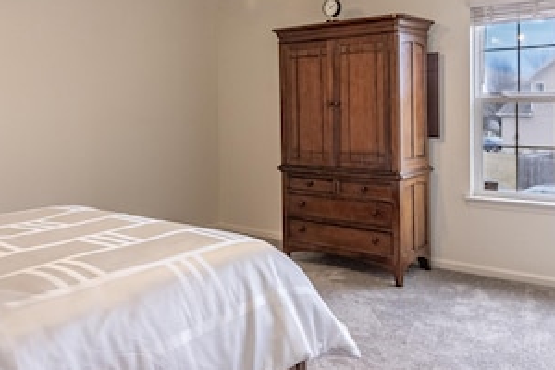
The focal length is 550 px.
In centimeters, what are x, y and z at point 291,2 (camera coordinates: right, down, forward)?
(13, -169, 497)

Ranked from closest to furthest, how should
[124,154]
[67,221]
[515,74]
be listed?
[67,221], [515,74], [124,154]

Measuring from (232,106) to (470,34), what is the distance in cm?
244

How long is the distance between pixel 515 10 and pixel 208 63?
9.52 ft

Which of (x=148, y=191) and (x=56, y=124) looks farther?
(x=148, y=191)

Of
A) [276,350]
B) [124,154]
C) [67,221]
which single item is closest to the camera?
[276,350]

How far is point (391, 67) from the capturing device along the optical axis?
3.88 meters

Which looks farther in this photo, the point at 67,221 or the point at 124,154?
the point at 124,154

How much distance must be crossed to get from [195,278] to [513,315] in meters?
2.33

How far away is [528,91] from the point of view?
401 cm

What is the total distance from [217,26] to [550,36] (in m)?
3.10

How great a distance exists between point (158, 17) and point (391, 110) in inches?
94.1

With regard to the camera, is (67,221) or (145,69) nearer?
(67,221)

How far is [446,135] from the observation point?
430cm

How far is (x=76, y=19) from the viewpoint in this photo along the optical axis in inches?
171

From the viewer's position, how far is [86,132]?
14.8ft

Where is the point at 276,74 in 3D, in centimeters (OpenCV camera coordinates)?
(-1, -106, 518)

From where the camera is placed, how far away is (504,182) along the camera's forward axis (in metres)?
4.22

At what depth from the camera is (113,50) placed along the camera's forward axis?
4.63 meters

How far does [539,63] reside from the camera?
13.0 ft

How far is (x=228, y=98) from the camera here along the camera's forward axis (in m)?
5.58

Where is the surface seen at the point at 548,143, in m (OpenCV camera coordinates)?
(1.96, -0.31, 3.99)

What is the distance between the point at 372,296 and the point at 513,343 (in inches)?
38.3
